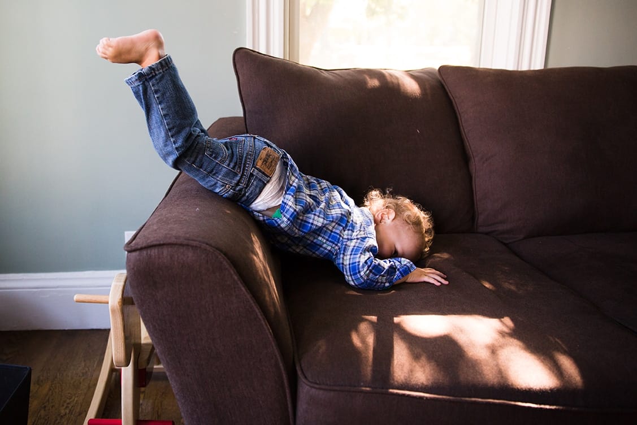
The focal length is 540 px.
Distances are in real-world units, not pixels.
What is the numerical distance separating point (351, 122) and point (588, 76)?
2.92ft

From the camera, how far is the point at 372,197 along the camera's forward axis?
1.68 metres

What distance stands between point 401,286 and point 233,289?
22.9 inches

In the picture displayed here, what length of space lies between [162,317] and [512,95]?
54.3 inches

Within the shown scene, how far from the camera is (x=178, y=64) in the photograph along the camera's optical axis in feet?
6.62

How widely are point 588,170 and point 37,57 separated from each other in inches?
76.8

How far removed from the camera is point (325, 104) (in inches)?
65.7

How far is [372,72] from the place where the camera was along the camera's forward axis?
6.00ft

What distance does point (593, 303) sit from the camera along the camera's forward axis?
1391 mm

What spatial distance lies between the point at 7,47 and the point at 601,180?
2096 mm

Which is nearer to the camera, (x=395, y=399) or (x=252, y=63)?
(x=395, y=399)

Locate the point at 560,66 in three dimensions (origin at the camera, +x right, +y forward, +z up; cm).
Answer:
(104, 231, 62)

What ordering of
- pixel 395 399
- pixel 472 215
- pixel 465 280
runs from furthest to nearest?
pixel 472 215, pixel 465 280, pixel 395 399

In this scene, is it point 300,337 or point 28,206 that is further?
point 28,206

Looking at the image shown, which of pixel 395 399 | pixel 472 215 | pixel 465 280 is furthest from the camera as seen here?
pixel 472 215

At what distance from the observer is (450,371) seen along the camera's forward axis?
1077mm

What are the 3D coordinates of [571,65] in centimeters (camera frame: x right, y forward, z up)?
(107, 229, 62)

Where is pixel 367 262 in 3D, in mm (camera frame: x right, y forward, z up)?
(128, 1409, -130)

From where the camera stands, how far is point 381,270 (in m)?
1.41

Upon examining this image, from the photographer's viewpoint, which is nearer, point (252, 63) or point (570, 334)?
point (570, 334)

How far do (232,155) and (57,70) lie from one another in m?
1.00

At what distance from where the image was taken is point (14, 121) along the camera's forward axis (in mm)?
1976

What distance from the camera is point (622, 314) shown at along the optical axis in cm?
132
